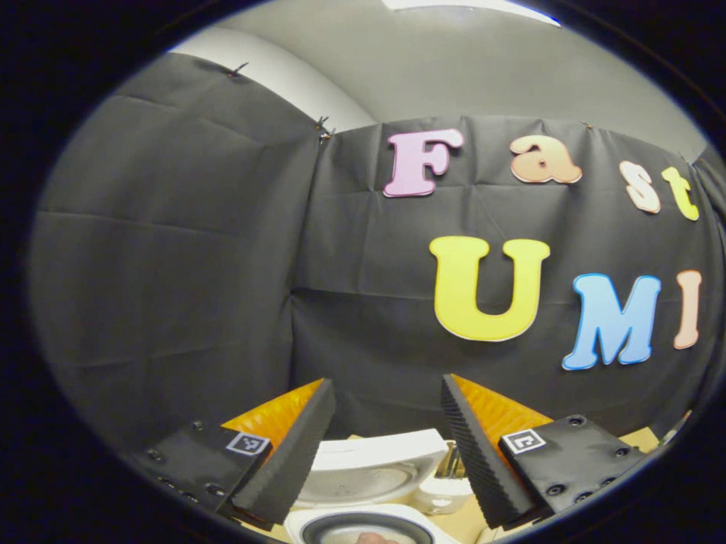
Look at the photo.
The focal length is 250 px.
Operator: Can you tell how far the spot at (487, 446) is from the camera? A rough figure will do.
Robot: 60 mm, roughly.
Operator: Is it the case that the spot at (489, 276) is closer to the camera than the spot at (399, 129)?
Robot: Yes
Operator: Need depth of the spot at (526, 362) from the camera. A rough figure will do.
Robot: About 509 mm from the camera.
